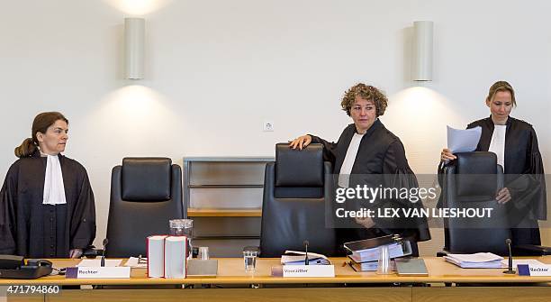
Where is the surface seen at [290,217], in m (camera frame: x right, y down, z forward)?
(0.08, 0.36, 3.83)

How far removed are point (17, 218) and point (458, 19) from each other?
11.4 feet

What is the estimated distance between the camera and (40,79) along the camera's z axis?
5.30 metres

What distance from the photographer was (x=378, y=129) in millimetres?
3875

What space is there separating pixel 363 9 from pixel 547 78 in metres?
1.53

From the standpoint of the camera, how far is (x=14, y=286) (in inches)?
114

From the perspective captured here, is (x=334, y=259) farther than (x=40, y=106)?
No

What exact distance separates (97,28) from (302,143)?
89.5 inches

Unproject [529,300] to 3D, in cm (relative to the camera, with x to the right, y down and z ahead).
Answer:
(108, 63, 299)

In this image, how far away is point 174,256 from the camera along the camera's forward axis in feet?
9.60

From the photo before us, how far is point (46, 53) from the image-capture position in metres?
5.30

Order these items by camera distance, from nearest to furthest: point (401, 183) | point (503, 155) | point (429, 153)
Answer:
point (401, 183) → point (503, 155) → point (429, 153)

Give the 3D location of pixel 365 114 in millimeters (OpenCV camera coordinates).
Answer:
(486, -200, 3834)

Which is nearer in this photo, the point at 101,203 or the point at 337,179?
the point at 337,179

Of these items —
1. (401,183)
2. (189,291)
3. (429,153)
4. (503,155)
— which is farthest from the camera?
(429,153)

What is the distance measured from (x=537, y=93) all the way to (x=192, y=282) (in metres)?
3.61

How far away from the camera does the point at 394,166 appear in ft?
12.4

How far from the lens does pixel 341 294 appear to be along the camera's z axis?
9.77 feet

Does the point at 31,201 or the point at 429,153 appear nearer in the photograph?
the point at 31,201

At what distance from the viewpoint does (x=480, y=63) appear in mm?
5430

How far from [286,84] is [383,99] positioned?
1595mm

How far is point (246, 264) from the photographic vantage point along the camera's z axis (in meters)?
3.12

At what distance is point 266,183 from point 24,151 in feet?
4.67
